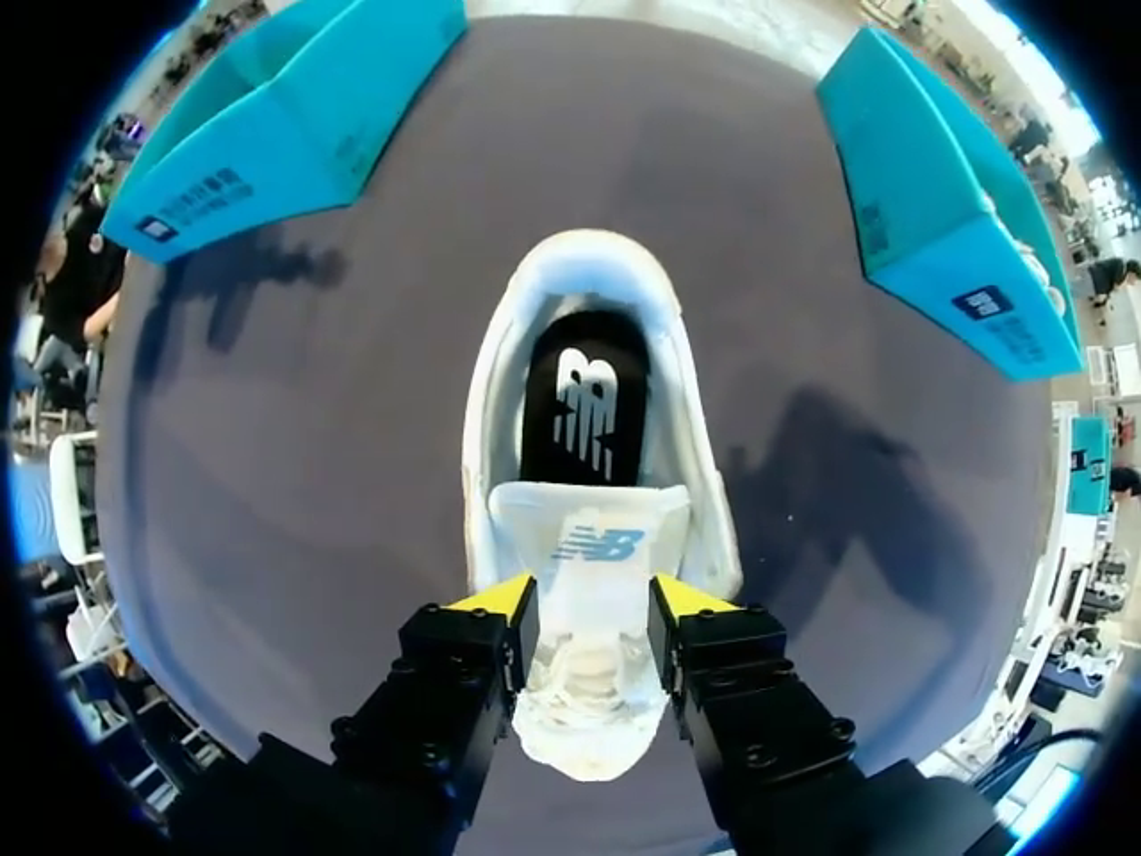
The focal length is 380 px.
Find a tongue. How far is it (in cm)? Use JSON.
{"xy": [592, 544], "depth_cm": 11.3}
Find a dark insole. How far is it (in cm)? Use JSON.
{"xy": [589, 382], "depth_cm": 17.2}
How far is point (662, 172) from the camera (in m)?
0.218
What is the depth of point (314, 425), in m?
0.198
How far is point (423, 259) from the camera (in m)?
0.204
